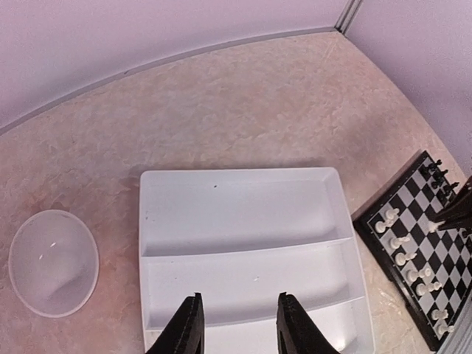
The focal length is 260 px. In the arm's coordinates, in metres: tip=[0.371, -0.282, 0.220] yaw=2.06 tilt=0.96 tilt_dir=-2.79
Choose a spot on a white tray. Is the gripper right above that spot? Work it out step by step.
White tray: pixel (240, 237)
Where the gripper would land: (206, 306)
Offset right in the image ≈ 0.040 m
Offset up in the image ≈ 0.086 m
Image right, in the arm's axes = (cos(yaw), sin(yaw)) = (cos(2.06), sin(2.06)) = (-0.470, 0.883)
Image up, in the arm's axes = (-sin(yaw), cos(yaw)) = (-0.883, -0.470)
Move = offset right · image right + offset up · image up = 0.040 · (-0.470, 0.883) + 0.086 · (-0.883, -0.470) = (-0.095, -0.005) m
Target = tip + move = (0.371, -0.282) + (-0.095, -0.005) = (0.276, -0.287) m
Distance to move = √((-0.095)² + (-0.005)²) = 0.095 m
Lined up (within 0.02 m)? 0.095 ≥ 0.02, so no
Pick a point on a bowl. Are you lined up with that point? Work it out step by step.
Bowl: pixel (53, 258)
Where the gripper would land: (206, 306)
Offset right in the image ≈ -0.190 m
Offset up in the image ≈ 0.037 m
Image right, in the arm's axes = (cos(yaw), sin(yaw)) = (cos(2.06), sin(2.06)) = (-0.470, 0.883)
Image up, in the arm's axes = (-sin(yaw), cos(yaw)) = (-0.883, -0.470)
Move = offset right · image right + offset up · image up = -0.190 · (-0.470, 0.883) + 0.037 · (-0.883, -0.470) = (0.057, -0.185) m
Target = tip + move = (0.371, -0.282) + (0.057, -0.185) = (0.428, -0.467) m
Distance to move = √(0.057² + (-0.185)²) = 0.194 m
Lined up (within 0.02 m)? 0.194 ≥ 0.02, so no
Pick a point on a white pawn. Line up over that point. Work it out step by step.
White pawn: pixel (402, 258)
Where the gripper would land: (206, 306)
Offset right in the image ≈ 0.280 m
Offset up in the image ≈ 0.043 m
Image right, in the arm's axes = (cos(yaw), sin(yaw)) = (cos(2.06), sin(2.06)) = (-0.470, 0.883)
Image up, in the arm's axes = (-sin(yaw), cos(yaw)) = (-0.883, -0.470)
Move = offset right · image right + offset up · image up = 0.280 · (-0.470, 0.883) + 0.043 · (-0.883, -0.470) = (-0.170, 0.227) m
Target = tip + move = (0.371, -0.282) + (-0.170, 0.227) = (0.201, -0.055) m
Distance to move = √((-0.170)² + 0.227²) = 0.284 m
Lined up before the move (within 0.02 m)? 0.284 ≥ 0.02, so no
